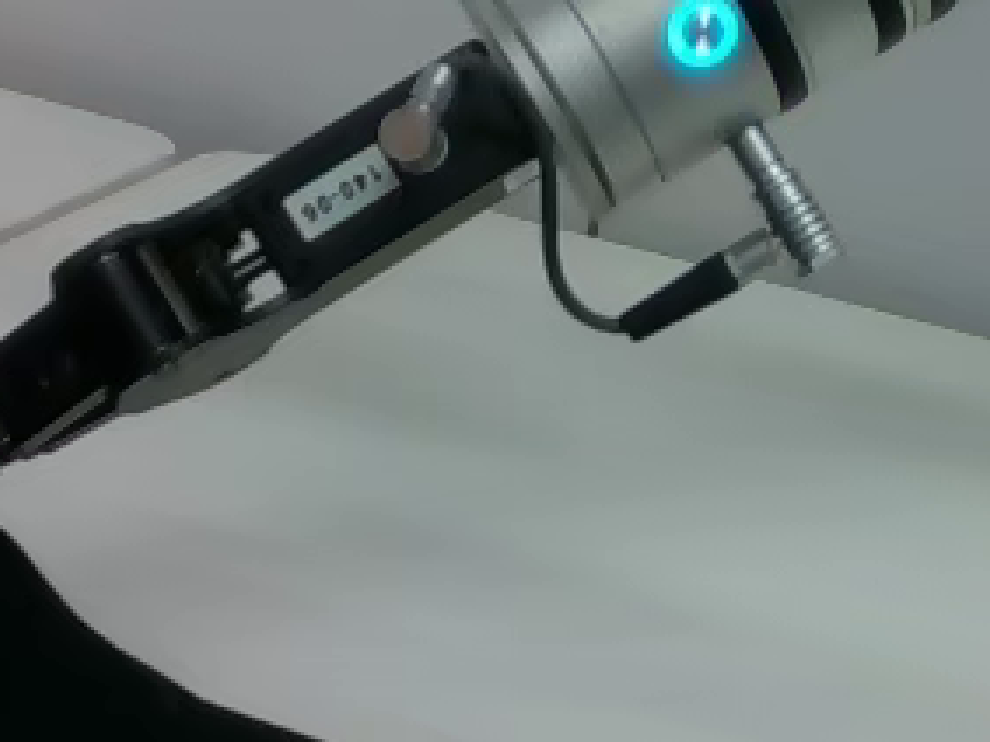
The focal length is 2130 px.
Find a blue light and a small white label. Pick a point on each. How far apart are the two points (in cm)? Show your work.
Blue light: pixel (708, 22), depth ~ 40.3 cm
Small white label: pixel (365, 180), depth ~ 41.7 cm
Gap across the image ~ 7.2 cm
Depth gap = 41.7 - 40.3 = 1.4 cm
Distance = sqrt(gap across the image**2 + depth gap**2) = sqrt(7.2**2 + 1.4**2) = 7.3 cm
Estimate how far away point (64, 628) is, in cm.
45.1
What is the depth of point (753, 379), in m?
0.751
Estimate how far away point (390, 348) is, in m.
0.708
